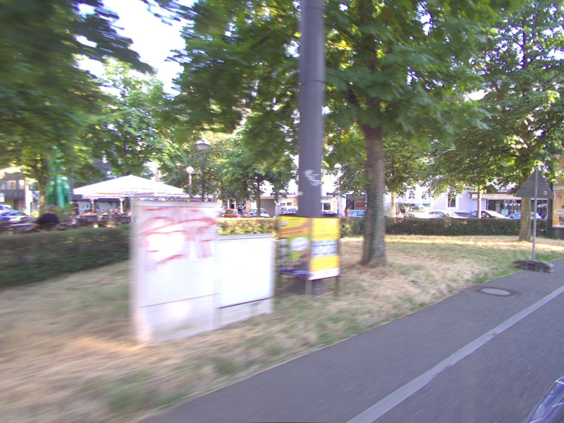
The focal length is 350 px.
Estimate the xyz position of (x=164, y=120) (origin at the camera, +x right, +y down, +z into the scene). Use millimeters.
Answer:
(-2016, -1512, 6006)

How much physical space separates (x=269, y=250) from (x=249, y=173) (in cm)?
1829

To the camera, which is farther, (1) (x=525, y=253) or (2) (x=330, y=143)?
(2) (x=330, y=143)

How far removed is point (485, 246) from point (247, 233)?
9.94 meters

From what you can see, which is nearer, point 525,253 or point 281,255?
point 281,255

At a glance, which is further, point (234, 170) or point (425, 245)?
point (234, 170)

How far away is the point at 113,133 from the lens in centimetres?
2262

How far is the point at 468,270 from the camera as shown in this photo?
777cm

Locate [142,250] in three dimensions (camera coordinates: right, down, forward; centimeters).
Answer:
(-137, 37, 347)

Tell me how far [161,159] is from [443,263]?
19.2 metres

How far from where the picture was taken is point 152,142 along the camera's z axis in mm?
22053

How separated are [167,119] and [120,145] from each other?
20.8 metres

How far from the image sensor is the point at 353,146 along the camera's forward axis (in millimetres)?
10696

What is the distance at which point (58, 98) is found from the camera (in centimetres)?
444

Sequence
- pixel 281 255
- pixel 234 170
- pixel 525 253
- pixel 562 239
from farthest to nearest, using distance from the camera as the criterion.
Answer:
1. pixel 234 170
2. pixel 562 239
3. pixel 525 253
4. pixel 281 255

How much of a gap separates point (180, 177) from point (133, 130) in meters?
11.7

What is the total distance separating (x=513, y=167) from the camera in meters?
13.7

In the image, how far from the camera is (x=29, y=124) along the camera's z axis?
10439 mm

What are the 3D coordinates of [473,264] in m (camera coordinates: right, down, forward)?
(4.70, 1.25, 8.52)

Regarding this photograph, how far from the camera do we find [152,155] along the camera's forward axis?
886 inches

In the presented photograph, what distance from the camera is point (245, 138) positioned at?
8916 mm

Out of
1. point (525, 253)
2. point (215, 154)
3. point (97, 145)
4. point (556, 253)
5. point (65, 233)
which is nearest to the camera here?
point (65, 233)

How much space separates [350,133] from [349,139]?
130cm
